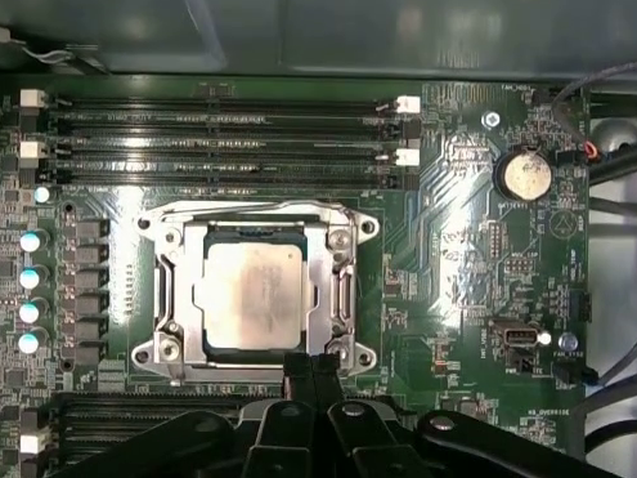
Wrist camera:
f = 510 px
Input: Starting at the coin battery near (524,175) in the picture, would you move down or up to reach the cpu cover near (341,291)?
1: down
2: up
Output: 1
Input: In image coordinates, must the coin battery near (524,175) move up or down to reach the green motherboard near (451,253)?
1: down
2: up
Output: 1
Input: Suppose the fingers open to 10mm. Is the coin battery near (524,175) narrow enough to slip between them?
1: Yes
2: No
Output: 2
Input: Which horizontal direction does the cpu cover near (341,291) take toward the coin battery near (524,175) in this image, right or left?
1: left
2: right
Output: 2
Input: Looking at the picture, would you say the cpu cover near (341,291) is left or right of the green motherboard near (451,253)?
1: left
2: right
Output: 1
